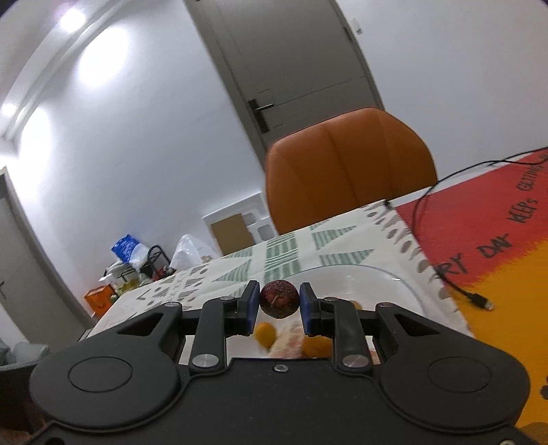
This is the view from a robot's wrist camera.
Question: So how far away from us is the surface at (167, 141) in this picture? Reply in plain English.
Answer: Roughly 156 cm.

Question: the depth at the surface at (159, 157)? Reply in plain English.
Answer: It's 160 cm away.

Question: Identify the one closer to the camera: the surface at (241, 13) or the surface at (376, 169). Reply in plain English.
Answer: The surface at (376, 169) sits closer.

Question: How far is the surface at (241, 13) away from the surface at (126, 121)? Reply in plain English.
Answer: The distance is about 109 cm.

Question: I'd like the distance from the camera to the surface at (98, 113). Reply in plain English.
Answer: Roughly 145 cm.

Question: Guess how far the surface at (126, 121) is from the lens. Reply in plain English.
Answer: About 149 cm from the camera.

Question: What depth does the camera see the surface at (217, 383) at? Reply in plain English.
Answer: Estimated at 5 cm.

